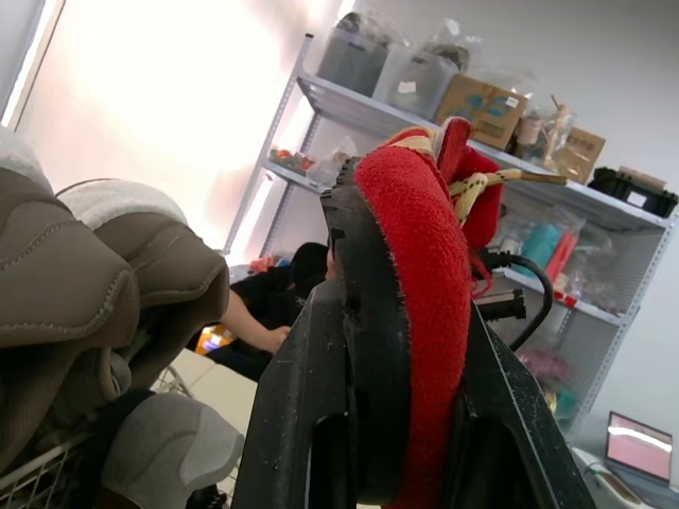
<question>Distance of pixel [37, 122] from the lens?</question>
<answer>Roughly 93.5 cm</answer>
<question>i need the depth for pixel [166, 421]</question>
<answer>Roughly 18.9 cm</answer>
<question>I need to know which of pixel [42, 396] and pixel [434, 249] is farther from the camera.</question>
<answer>Pixel [42, 396]</answer>
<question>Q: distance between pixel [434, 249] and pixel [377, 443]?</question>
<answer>Roughly 2.9 cm</answer>
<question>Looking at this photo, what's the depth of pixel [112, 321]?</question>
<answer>Roughly 13.2 cm</answer>
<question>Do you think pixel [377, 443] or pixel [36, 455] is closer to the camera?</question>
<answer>Pixel [377, 443]</answer>
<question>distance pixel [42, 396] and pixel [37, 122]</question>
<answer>Roughly 103.5 cm</answer>
